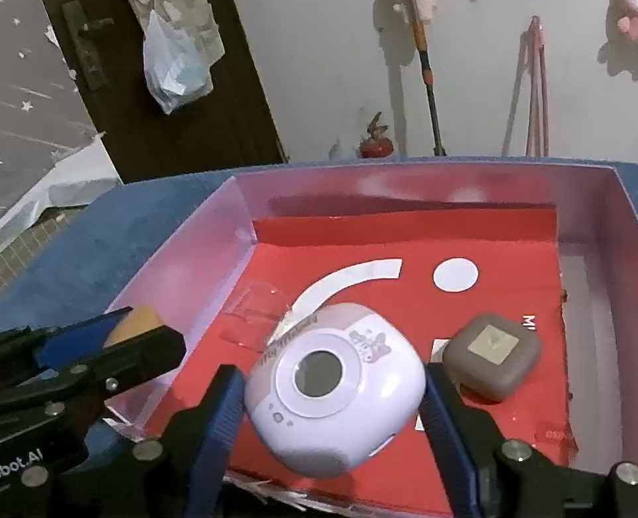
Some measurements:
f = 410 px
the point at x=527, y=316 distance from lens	23.1 cm.
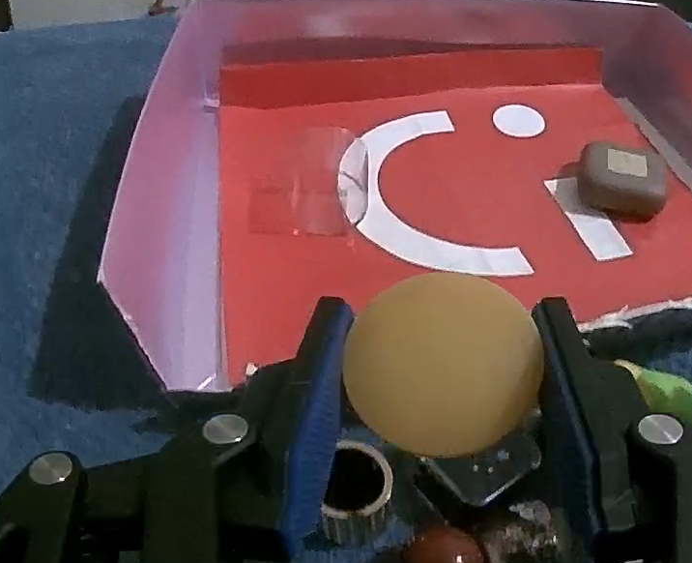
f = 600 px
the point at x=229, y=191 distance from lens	29.4 cm.
